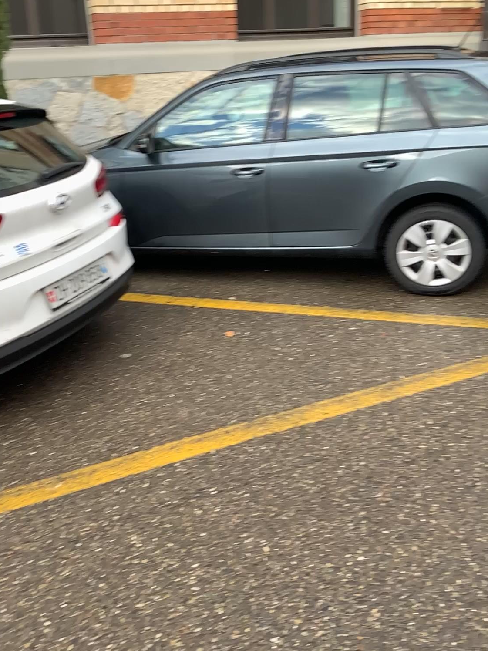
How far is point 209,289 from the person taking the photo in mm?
4681

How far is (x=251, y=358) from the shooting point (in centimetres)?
370

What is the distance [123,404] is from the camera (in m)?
3.31

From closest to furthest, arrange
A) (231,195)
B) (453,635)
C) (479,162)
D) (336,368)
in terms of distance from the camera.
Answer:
(453,635) < (336,368) < (479,162) < (231,195)

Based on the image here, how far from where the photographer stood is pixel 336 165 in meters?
4.35

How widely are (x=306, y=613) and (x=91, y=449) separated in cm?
124

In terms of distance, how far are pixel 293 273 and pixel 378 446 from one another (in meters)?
2.17

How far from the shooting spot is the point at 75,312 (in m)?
3.38

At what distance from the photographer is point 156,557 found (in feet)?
7.58

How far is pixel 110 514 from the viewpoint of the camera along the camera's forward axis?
2.52m

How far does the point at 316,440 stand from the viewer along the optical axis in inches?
115

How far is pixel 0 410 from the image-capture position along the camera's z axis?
3308 millimetres

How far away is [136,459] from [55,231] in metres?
1.16

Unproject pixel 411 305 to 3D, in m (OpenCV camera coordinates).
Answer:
(1.01, -0.12, 4.23)

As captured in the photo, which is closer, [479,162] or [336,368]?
[336,368]

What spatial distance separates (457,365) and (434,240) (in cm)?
106

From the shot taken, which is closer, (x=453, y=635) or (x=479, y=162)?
(x=453, y=635)

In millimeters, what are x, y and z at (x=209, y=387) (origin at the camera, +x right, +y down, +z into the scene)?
(-172, 304, 3423)

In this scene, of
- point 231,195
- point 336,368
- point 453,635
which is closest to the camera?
point 453,635

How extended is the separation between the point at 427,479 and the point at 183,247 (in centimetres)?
271

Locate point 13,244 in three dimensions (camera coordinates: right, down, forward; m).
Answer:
(-1.02, -0.36, 3.04)

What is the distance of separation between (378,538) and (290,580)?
350mm
